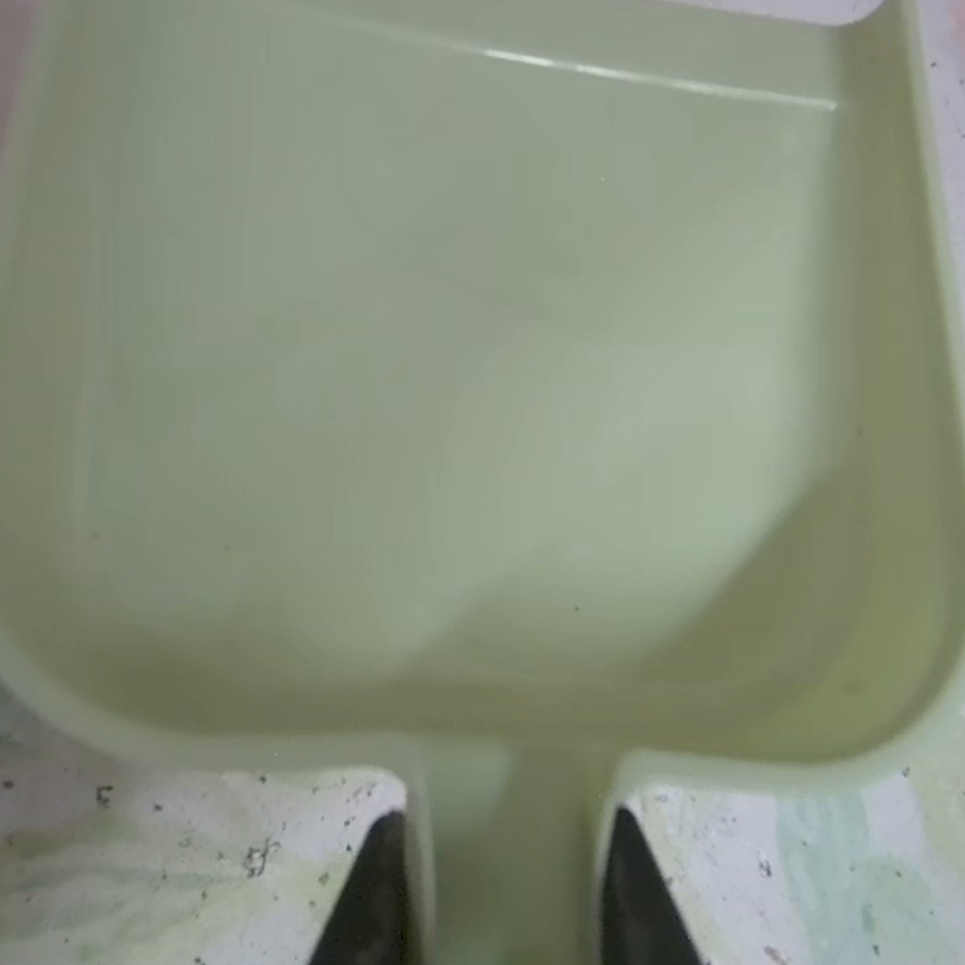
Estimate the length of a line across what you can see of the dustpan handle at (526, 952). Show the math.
True size ≈ 1.6 cm
Endpoints: (426, 954), (598, 951)
Apparent size = √((598 - 426)² + (954 - 951)²) = 172 px
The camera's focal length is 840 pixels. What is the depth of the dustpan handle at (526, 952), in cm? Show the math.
Depth = focal length · true size / apparent size = 840 · 1.6 / 172 = 7.8 cm
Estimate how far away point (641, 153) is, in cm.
13.1
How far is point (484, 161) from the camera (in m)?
0.13
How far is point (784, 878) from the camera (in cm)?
18.5
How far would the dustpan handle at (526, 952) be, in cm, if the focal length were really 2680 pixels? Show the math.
Depth = focal length · true size / apparent size = 2680 · 1.6 / 172 = 24.9 cm
